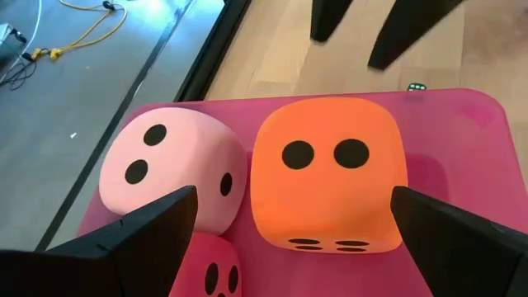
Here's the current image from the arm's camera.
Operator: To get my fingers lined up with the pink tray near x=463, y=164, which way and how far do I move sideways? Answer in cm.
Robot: Right: 13 centimeters
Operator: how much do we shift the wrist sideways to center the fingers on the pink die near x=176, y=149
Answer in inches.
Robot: Left: 3 inches
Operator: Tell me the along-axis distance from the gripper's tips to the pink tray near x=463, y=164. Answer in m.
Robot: Approx. 0.08 meters
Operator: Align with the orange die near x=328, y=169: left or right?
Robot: Right
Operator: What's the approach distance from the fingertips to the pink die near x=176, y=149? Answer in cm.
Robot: Approx. 6 centimeters
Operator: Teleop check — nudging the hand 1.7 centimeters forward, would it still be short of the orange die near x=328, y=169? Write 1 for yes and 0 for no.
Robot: 1
